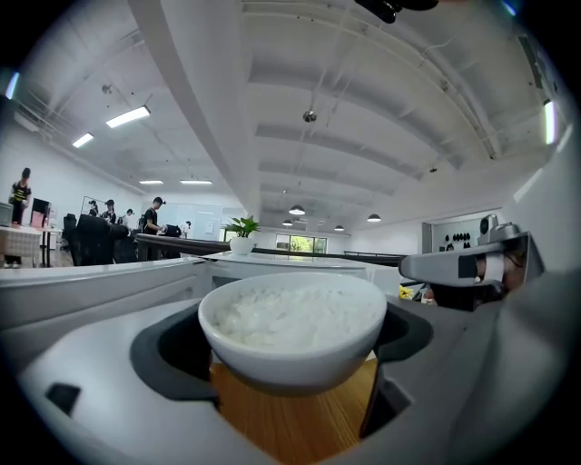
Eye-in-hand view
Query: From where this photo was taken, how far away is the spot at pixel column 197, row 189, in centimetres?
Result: It's 431.7 cm away.
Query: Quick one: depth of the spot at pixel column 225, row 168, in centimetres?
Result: Its depth is about 194.0 cm.
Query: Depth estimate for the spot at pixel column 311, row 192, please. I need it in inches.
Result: I'd estimate 206.9 in.
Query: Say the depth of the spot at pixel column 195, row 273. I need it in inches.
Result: Looks like 7.2 in.
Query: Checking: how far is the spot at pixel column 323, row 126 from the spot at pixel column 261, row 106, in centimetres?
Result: About 137.0 cm.
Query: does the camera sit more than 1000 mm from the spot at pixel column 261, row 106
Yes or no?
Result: Yes.
